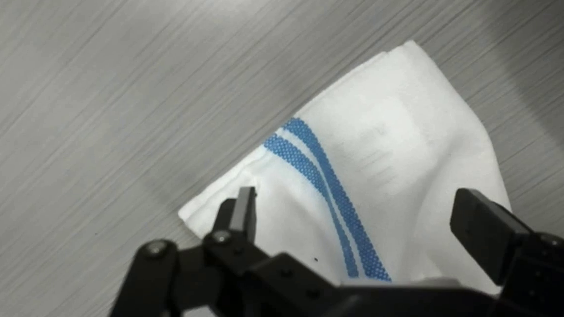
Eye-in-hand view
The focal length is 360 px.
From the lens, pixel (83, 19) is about 8.0 inches away.
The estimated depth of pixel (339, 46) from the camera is 7.6 inches.
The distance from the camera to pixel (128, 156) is 8.7 inches.
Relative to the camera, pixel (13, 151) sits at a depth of 9.0 inches.
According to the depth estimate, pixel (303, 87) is 7.9 inches from the camera.
